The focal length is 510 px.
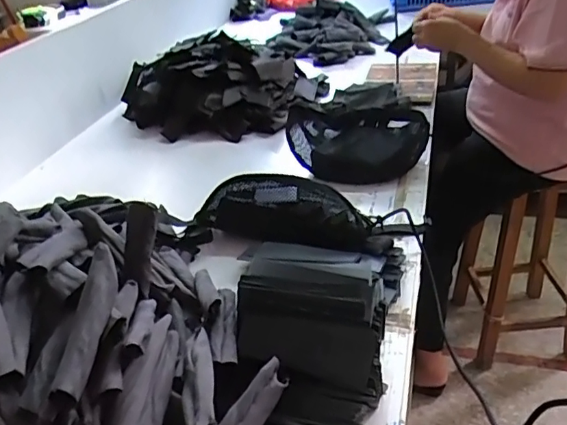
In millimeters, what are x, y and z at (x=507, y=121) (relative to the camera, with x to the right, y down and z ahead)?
(470, -191, 1062)

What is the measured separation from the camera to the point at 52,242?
1.843 feet

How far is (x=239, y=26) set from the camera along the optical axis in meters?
2.028

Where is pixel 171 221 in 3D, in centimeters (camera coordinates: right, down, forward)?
(-18.0, 1.4, 81.3)

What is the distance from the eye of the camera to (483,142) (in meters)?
1.103

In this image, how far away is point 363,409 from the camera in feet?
1.703

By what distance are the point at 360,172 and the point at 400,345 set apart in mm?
389

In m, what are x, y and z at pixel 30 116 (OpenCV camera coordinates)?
(-0.649, -0.245, 1.297)

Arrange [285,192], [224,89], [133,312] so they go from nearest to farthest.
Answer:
[133,312] < [285,192] < [224,89]

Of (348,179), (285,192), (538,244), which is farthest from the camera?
(538,244)

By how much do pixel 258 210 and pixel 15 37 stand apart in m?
1.158

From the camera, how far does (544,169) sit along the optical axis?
42.30 inches

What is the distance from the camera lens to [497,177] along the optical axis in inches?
40.15

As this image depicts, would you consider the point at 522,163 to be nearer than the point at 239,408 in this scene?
No

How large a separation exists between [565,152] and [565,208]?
803mm

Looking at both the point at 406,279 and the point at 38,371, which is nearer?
the point at 38,371

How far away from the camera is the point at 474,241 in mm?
1532

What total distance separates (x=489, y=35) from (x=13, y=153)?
1.284 meters

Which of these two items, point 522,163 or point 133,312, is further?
point 522,163

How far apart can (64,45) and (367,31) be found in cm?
90.1

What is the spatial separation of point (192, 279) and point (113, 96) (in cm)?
84.0

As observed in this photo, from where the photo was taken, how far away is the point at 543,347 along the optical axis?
1558 mm

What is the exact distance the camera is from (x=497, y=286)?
1.386 meters
